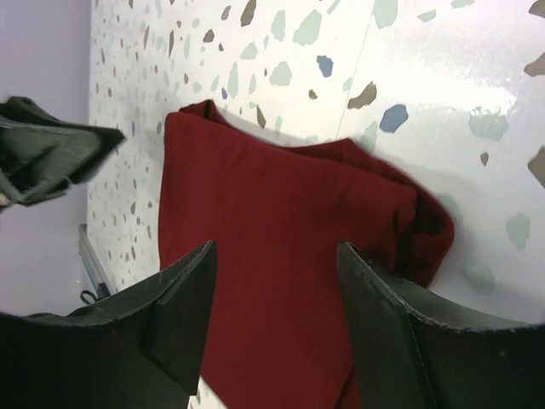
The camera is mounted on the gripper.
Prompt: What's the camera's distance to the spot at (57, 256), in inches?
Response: 29.2 inches.

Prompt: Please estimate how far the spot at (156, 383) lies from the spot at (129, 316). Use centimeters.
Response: 2.0 centimeters.

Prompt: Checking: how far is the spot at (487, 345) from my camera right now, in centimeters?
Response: 4.7 centimeters.

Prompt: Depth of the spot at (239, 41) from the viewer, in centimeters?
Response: 25.2 centimeters.

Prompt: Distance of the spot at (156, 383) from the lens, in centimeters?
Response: 7.7 centimeters.

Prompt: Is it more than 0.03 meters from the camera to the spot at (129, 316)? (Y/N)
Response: Y.

